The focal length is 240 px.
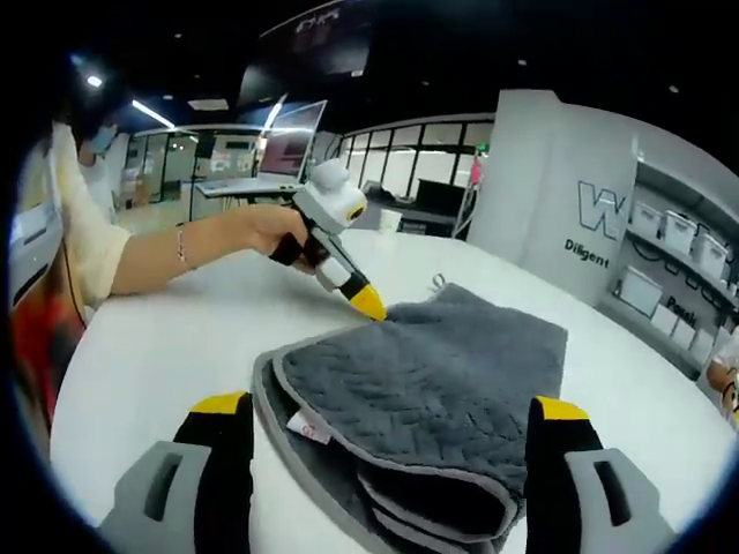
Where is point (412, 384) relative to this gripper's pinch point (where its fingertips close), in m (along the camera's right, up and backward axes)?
(0.013, -0.021, -0.053)

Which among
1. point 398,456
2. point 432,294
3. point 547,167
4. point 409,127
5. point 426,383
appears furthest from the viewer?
point 409,127

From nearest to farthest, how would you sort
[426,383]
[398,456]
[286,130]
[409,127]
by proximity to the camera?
[398,456] < [426,383] < [286,130] < [409,127]

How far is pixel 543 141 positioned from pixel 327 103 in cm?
252.1

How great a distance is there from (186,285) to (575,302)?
1.005m

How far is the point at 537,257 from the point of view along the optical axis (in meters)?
2.178

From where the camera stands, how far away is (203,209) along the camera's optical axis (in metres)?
3.004

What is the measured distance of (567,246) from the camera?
6.266 feet

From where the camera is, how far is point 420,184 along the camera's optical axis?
387.4 cm

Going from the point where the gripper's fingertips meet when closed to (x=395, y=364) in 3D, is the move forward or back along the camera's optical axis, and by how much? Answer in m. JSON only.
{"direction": "forward", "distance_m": 0.073}

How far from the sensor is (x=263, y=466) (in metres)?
0.113

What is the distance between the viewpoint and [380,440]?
13.2 cm

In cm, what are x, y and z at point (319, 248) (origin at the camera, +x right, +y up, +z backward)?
(-7.2, 4.5, -27.3)

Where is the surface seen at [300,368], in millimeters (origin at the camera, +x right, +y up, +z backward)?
(-64, -64, -179)

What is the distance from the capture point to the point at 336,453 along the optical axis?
13.4cm

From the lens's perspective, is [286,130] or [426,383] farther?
[286,130]

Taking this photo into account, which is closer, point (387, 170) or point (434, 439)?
point (434, 439)

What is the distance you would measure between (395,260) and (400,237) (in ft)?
0.980

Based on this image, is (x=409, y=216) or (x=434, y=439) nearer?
(x=434, y=439)

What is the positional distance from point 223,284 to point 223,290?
0.018 meters

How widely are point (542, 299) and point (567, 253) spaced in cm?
199.2

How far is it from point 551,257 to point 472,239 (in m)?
0.955

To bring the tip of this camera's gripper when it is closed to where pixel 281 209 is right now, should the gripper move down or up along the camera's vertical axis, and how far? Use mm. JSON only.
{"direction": "up", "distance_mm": 143}

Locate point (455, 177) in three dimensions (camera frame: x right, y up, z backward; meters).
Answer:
(1.200, 1.819, -3.603)

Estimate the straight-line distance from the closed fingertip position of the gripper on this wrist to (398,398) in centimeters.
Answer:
4.6

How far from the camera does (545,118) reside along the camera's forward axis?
67.22 inches

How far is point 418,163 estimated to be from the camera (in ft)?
13.856
